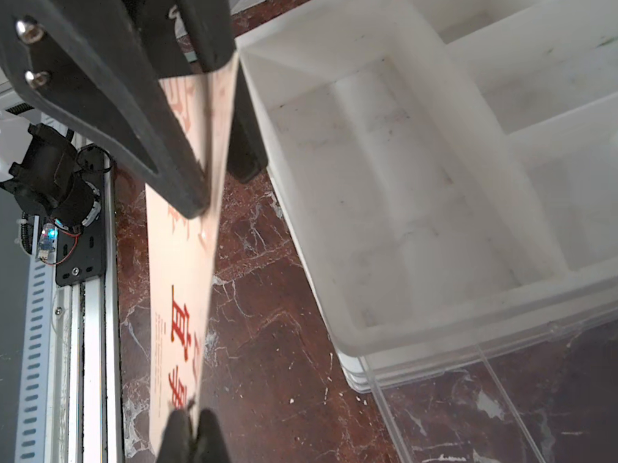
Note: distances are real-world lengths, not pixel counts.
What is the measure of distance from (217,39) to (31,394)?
50.6 centimetres

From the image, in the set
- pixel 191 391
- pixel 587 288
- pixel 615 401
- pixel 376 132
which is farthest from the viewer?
pixel 615 401

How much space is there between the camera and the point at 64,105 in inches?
4.33

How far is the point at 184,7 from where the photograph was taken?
0.322 feet

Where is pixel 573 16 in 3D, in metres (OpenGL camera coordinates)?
(0.126, 0.103, -0.245)

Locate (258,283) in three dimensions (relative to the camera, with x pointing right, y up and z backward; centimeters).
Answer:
(-5.9, -5.2, -46.4)

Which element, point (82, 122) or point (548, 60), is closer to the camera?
point (82, 122)

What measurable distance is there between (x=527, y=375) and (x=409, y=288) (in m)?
0.231

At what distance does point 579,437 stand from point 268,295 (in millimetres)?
258

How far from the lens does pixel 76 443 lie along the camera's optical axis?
0.416m

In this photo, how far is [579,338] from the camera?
1.398ft

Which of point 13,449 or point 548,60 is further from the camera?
point 13,449

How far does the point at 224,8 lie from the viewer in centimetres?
10.4

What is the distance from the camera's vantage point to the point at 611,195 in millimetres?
247

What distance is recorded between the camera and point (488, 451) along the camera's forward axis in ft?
1.319

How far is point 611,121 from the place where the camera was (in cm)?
23.6

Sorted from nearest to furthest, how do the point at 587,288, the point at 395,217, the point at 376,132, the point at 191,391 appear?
the point at 191,391 < the point at 587,288 < the point at 395,217 < the point at 376,132

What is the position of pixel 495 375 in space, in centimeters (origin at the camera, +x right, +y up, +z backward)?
(14.6, -10.9, -42.1)

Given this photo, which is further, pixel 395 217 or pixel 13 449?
pixel 13 449

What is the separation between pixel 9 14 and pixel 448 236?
0.224 meters

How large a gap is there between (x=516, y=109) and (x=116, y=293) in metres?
0.426

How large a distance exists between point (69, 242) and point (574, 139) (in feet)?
1.653

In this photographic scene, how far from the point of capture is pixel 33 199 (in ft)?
1.297
